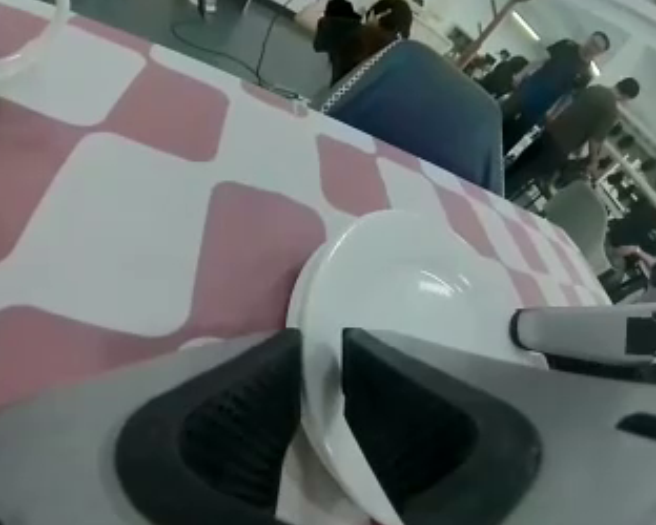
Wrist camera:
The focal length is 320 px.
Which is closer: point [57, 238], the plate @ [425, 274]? Going with point [57, 238].
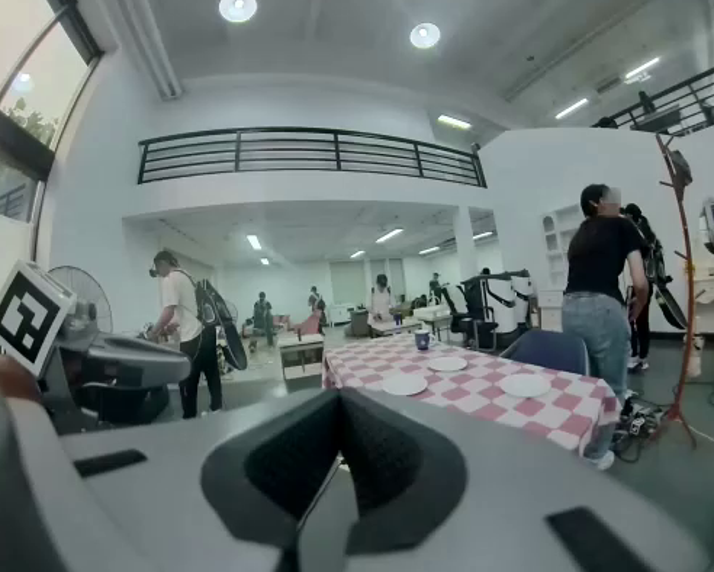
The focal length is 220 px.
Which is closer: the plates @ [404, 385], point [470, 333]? Going with the plates @ [404, 385].
